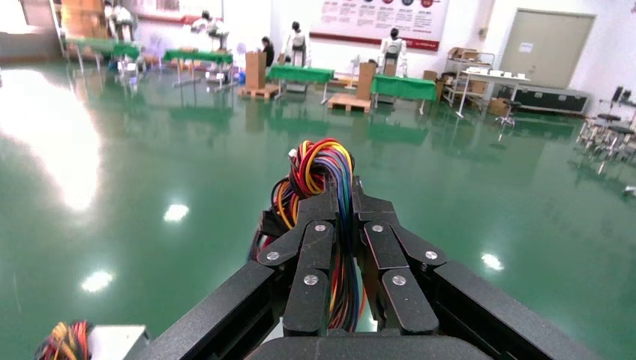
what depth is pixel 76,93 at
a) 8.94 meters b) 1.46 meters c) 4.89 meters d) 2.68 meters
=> c)
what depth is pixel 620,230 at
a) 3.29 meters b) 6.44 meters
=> a)
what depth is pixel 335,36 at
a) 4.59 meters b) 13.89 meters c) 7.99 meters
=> c)
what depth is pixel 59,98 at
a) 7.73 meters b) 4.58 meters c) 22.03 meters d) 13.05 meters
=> b)
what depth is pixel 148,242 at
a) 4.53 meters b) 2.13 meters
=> b)
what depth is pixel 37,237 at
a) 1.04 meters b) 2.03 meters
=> b)
